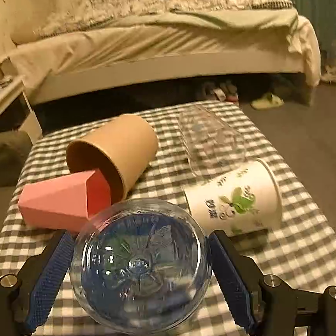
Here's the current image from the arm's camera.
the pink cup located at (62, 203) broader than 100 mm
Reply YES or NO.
NO.

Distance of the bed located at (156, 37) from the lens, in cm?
Depth: 112.1 cm.

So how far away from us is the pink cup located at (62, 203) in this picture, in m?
0.229 m, roughly.

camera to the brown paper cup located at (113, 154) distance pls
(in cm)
It's 23.9 cm away.

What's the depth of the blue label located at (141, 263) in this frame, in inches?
Approximately 4.2 in.

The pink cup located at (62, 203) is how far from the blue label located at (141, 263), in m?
I get 0.144 m.

